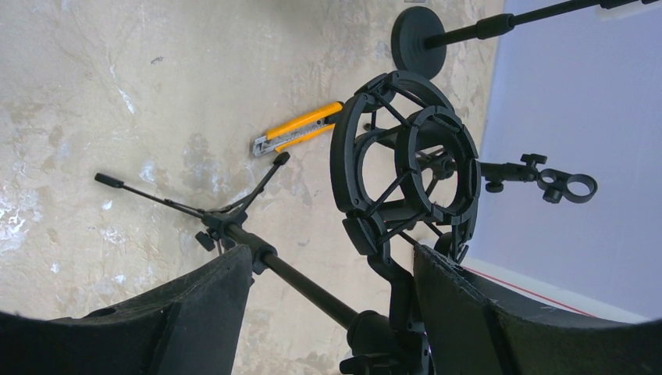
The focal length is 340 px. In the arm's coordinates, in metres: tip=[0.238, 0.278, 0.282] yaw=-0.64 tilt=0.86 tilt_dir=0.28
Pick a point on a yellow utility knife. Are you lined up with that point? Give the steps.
Yellow utility knife: at (311, 124)
Spot straight below the gripper: (190, 182)
Gap right in the picture ≈ 0.143 m
Gap up in the picture ≈ 0.064 m
Picture right, in the arm's axes = (cos(yaw), sin(yaw)) = (cos(-0.64), sin(-0.64)) = (0.802, -0.597)
Picture up, in the arm's axes = (-sin(yaw), cos(yaw)) = (0.597, 0.802)
Move = gap right × picture right + gap up × picture up = 0.143 × (0.802, -0.597) + 0.064 × (0.597, 0.802) = (0.153, -0.034) m
Target = tip + move = (0.238, 0.278) + (0.153, -0.034) = (0.391, 0.244) m
Distance to move = √(0.153² + (-0.034)²) = 0.157 m
Lined up (within 0.02 m)? 0.157 ≥ 0.02, so no
